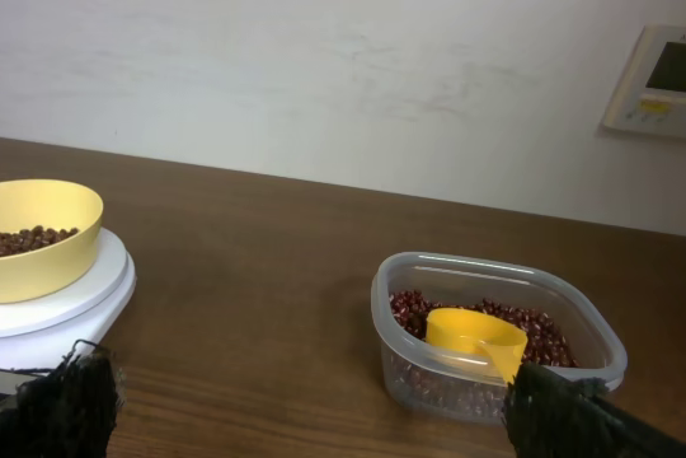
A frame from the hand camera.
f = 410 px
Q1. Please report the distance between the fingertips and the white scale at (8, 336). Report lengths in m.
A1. I'd put it at 0.275 m.

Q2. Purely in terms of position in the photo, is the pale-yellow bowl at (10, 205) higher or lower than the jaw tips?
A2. The pale-yellow bowl at (10, 205) is higher in the photo.

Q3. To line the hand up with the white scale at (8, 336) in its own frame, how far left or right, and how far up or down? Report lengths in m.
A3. Aligning the claw with the white scale at (8, 336) in the gripper's own frame takes 0.207 m to the left and 0.108 m down.

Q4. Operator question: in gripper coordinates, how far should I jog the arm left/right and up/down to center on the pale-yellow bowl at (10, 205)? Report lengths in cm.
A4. You'd move 25.5 cm to the left and 5.2 cm down.

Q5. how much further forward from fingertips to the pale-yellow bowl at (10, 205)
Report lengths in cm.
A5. Looks like 24.2 cm.

